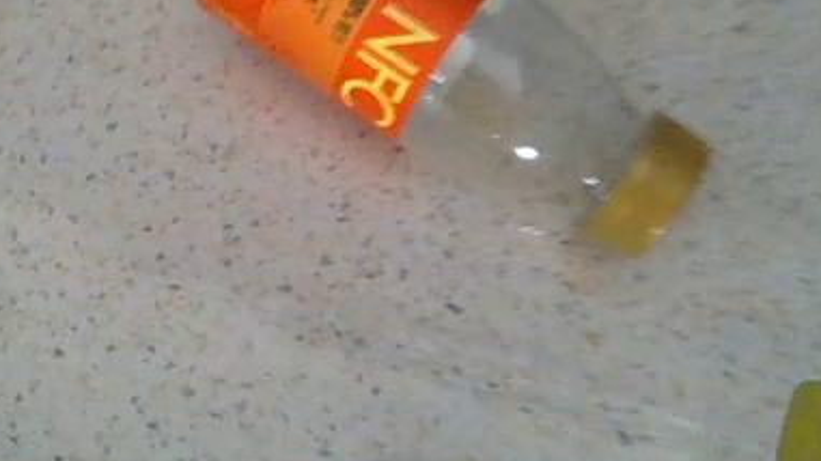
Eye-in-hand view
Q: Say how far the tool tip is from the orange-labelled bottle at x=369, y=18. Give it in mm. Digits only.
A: 146
